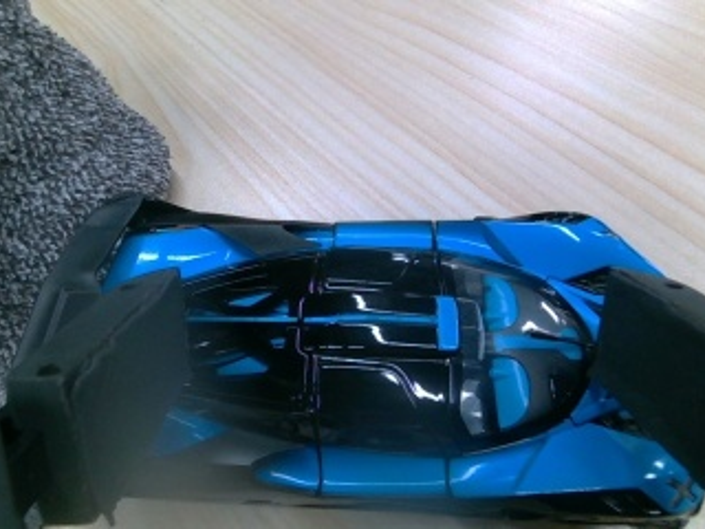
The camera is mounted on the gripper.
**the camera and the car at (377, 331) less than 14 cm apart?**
Yes

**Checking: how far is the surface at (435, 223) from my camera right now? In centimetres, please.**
Around 11.1 cm

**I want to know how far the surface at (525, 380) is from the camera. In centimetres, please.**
Around 8.9 cm

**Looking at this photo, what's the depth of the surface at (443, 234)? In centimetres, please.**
Around 10.7 cm

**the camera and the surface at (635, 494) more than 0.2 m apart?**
No

